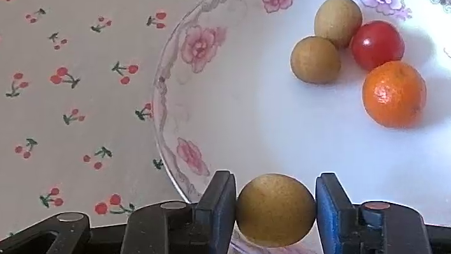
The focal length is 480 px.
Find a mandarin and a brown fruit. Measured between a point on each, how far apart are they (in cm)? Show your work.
Mandarin: pixel (393, 87), depth: about 22.8 cm
Brown fruit: pixel (314, 61), depth: about 24.6 cm
Difference across the image: about 3.9 cm
Depth difference = 24.6 - 22.8 = 1.8 cm
Distance = sqrt(difference across the image^2 + depth difference^2) = sqrt(3.9^2 + 1.8^2) = 4.3 cm
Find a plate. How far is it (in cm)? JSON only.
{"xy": [234, 107], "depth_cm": 24.3}
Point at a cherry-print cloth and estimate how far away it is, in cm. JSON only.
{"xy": [0, 104], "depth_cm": 23.6}
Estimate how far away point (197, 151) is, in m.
0.215
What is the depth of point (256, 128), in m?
0.239
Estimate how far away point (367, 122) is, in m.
0.244
